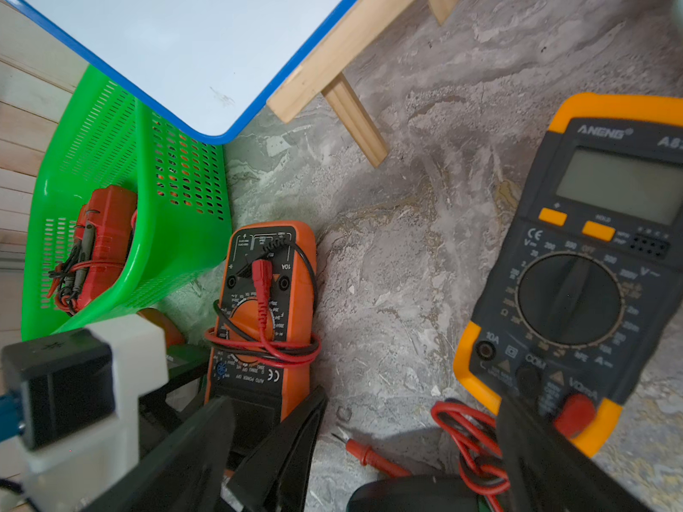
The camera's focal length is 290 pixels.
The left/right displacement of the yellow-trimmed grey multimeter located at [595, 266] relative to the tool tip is 9.5 cm to the right.
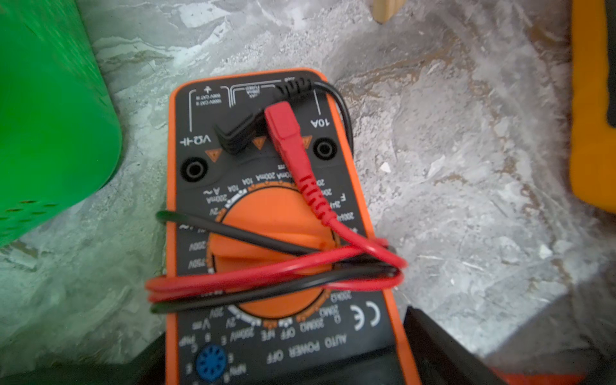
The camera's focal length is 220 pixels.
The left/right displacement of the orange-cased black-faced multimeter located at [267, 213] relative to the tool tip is 1.2 cm to the left.
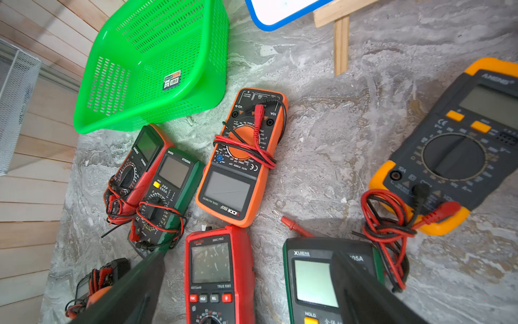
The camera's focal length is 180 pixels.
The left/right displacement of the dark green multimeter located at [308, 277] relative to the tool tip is 5.9 cm to the right.
